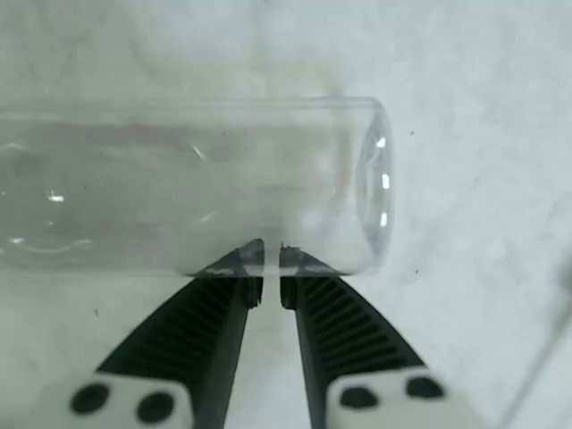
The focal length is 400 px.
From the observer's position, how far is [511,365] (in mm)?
143

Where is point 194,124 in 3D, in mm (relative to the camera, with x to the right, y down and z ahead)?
(-28, -26, 115)

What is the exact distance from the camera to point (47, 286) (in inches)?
5.17

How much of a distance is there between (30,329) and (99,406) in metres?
0.086

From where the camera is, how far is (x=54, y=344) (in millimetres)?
138

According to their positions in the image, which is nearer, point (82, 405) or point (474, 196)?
point (82, 405)

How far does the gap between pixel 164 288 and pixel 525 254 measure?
117 millimetres

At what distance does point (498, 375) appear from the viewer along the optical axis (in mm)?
145

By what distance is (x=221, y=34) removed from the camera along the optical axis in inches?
4.25

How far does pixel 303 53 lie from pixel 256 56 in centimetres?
1.3

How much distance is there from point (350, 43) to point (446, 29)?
26 mm

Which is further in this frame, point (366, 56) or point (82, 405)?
point (366, 56)

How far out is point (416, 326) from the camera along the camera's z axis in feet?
0.451

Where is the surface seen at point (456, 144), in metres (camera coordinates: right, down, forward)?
(0.048, -0.021, 0.118)

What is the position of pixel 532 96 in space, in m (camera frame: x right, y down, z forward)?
(0.068, -0.034, 0.115)

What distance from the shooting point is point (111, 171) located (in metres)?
0.119

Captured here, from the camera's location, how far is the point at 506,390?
0.147m

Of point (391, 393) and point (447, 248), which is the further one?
point (447, 248)

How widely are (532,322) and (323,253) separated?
3.00 inches

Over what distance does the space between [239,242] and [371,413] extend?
0.069 m

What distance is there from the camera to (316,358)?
0.089 meters
